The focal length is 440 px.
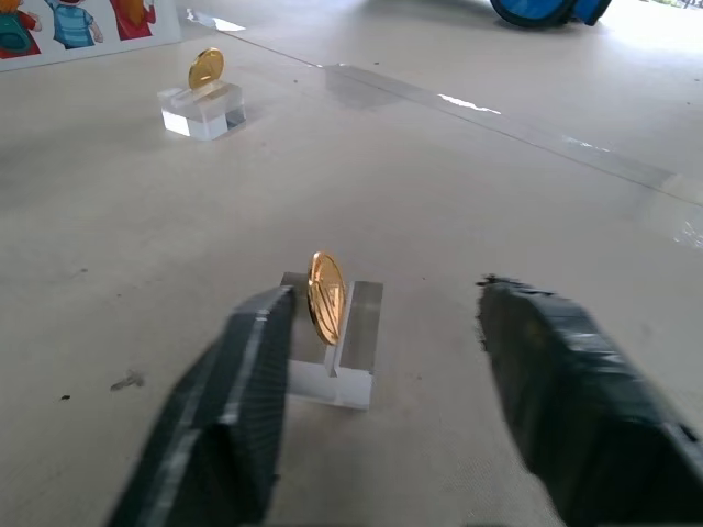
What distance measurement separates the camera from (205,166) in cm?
20.2

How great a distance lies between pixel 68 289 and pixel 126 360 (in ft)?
0.133

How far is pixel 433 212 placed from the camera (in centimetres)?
17.7

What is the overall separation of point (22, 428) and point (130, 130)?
16.4 cm

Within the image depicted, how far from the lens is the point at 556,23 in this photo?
0.359m

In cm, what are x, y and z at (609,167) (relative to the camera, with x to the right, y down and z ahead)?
(12.6, -4.6, 20.5)

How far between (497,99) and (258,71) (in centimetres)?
15.4

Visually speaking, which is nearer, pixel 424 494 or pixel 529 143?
pixel 424 494

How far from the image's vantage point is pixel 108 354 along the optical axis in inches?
4.99

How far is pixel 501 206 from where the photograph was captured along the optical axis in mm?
181

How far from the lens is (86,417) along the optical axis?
11.3 cm

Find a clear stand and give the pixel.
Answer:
(348, 357)

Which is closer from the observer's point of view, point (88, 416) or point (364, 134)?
point (88, 416)

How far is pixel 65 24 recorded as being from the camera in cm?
27.5

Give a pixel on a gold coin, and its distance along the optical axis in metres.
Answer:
(325,298), 0.124 metres

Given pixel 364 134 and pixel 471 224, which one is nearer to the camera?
pixel 471 224

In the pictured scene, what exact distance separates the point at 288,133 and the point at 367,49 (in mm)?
134

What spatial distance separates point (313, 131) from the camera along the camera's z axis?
0.751 feet

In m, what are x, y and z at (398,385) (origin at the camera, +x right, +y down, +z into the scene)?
(0.015, 0.034, 0.121)
